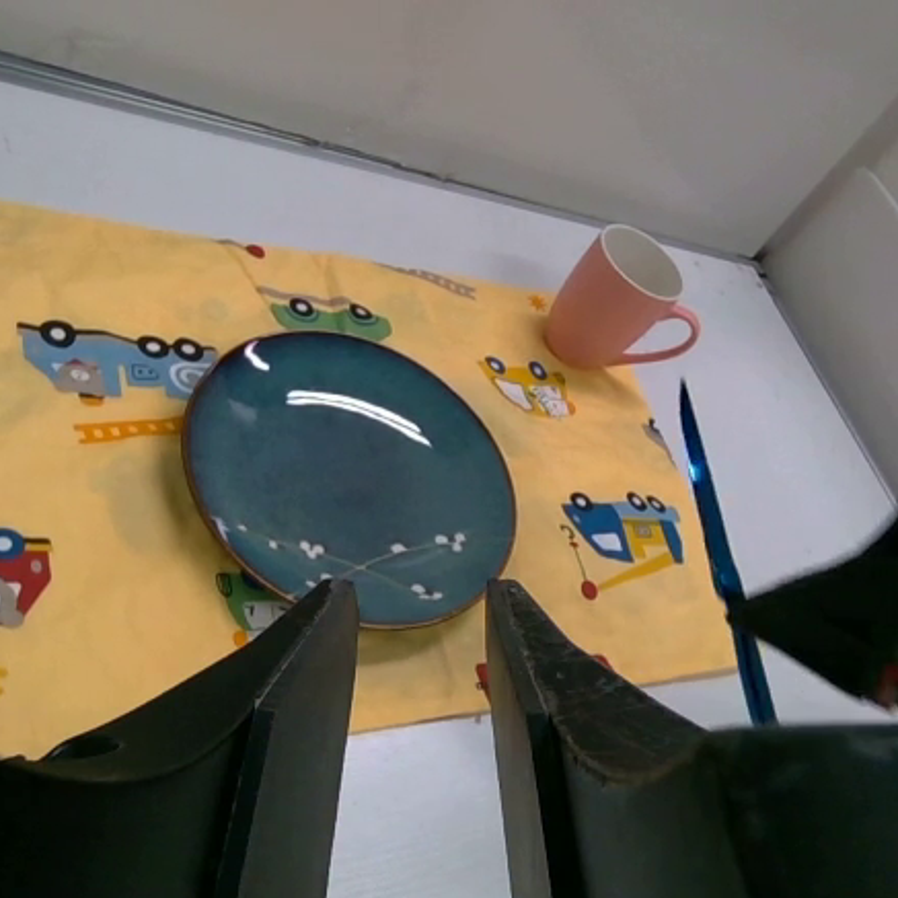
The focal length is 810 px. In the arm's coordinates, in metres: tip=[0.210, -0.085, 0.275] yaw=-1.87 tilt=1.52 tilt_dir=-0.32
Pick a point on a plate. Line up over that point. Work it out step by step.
Plate: pixel (340, 463)
Spot straight below the gripper: (158, 872)
Offset right in the picture ~ 0.061 m
Offset up in the picture ~ 0.244 m
Picture right, in the arm's axes = (cos(yaw), sin(yaw)) = (cos(-1.87), sin(-1.87)) = (-0.295, -0.956)
Picture up, in the arm's axes = (-sin(yaw), cos(yaw)) = (0.956, -0.295)
Move = offset right * picture right + offset up * picture up = 0.061 * (-0.295, -0.956) + 0.244 * (0.956, -0.295) = (0.215, -0.130) m
Target = tip + move = (0.210, -0.085) + (0.215, -0.130) = (0.425, -0.215) m
Length of the move = sqrt(0.215**2 + (-0.130)**2) = 0.251 m
Already lined up (within 0.02 m)? 0.251 >= 0.02, so no
